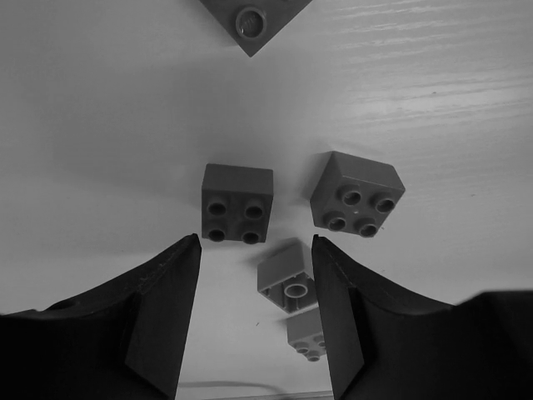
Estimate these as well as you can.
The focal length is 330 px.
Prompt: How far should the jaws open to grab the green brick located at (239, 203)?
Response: 3.1 cm

